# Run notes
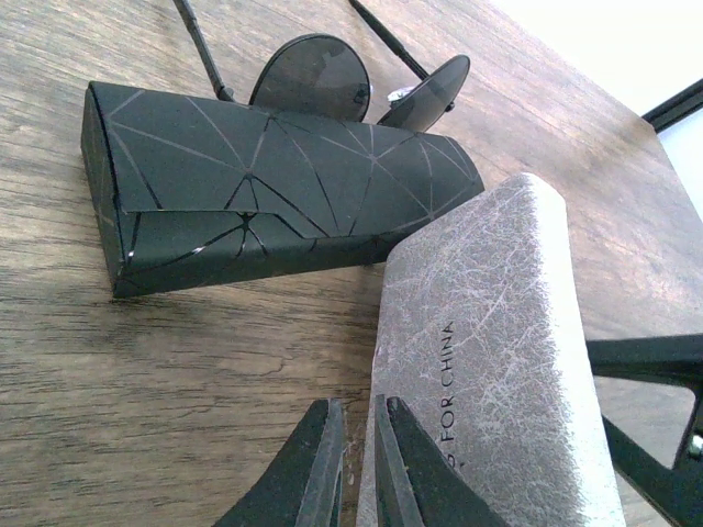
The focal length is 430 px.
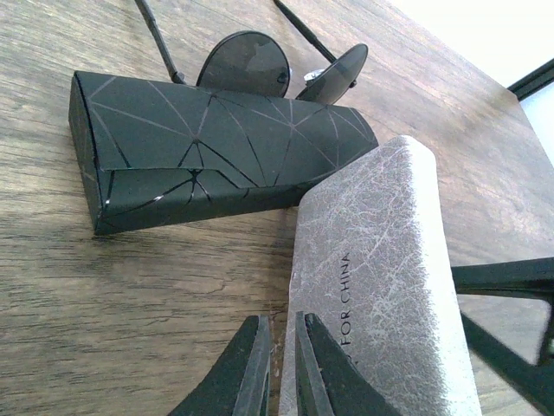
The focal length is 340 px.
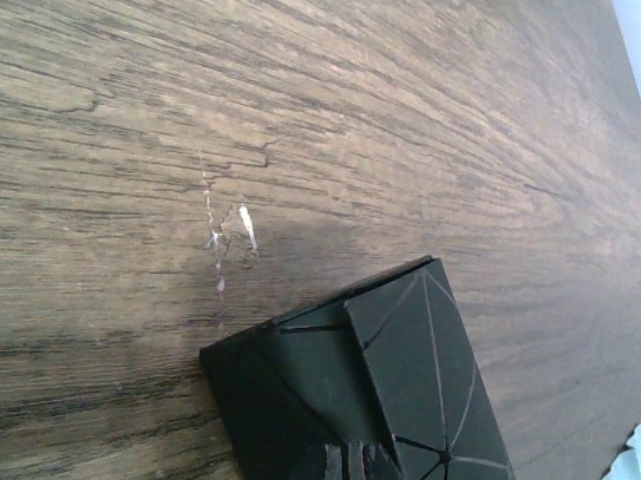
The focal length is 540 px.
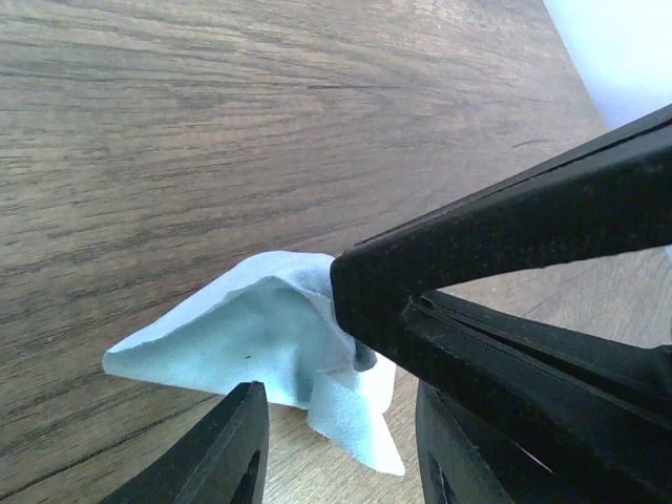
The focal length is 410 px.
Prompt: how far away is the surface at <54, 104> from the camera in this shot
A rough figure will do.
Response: About 141 mm

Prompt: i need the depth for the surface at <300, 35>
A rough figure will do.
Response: About 226 mm

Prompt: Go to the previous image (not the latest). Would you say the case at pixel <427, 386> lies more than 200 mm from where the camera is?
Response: No

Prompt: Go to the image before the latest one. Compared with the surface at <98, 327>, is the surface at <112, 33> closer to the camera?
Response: No

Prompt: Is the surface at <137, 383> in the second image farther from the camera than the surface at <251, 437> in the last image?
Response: Yes

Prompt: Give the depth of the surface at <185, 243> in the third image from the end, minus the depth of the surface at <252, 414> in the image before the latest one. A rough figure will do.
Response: 48 mm

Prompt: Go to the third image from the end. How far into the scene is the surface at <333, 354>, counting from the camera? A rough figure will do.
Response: About 68 mm

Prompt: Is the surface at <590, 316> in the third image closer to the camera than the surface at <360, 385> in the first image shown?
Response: No

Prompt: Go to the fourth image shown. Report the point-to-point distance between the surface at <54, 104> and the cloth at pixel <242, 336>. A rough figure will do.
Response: About 104 mm

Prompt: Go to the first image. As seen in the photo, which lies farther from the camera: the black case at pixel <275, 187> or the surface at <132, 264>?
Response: The black case at pixel <275, 187>

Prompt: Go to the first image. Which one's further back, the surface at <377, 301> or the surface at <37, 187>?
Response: The surface at <377, 301>

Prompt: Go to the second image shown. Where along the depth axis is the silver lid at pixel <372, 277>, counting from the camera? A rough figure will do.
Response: About 113 mm

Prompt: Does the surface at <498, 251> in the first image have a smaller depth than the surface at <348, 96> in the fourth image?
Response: Yes

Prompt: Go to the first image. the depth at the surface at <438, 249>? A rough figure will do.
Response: About 139 mm

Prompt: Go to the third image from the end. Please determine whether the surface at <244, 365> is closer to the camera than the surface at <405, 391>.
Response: Yes

